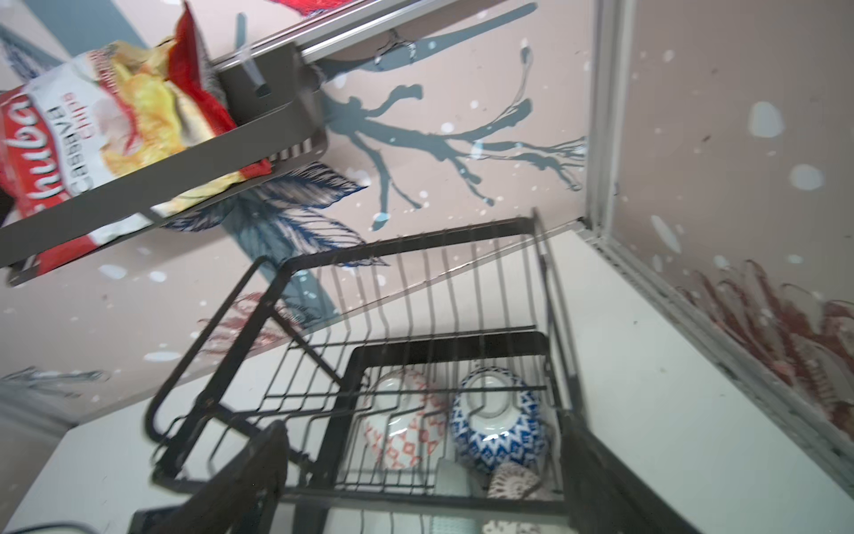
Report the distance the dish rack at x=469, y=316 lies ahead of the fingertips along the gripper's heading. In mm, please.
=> Approximately 370 millimetres
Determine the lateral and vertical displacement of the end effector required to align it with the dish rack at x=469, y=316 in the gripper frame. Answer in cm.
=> Right by 7.6 centimetres, down by 22.3 centimetres
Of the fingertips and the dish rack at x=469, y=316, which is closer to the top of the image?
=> The dish rack at x=469, y=316
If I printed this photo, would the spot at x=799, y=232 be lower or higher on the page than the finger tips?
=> Higher
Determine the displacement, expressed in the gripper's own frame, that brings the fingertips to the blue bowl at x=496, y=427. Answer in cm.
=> Right by 7.4 centimetres, down by 19.8 centimetres, forward by 14.9 centimetres
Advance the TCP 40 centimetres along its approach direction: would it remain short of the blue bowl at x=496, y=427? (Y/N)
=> N
